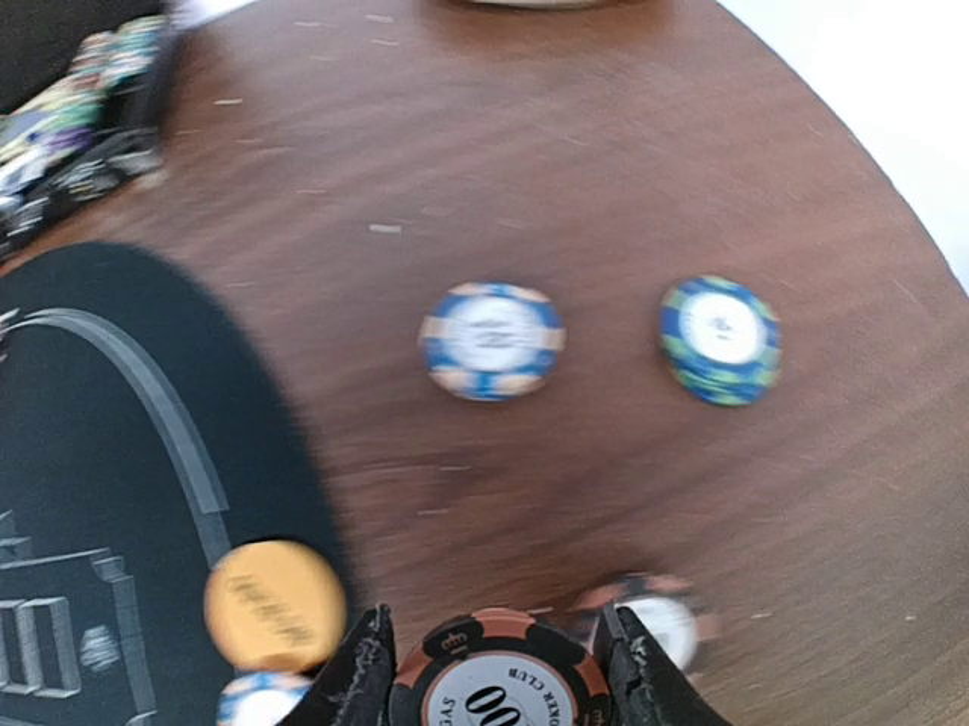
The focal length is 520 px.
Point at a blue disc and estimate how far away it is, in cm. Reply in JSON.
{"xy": [492, 339], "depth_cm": 17.2}
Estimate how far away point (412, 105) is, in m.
0.24
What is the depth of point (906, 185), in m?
0.20
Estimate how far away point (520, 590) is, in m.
0.15
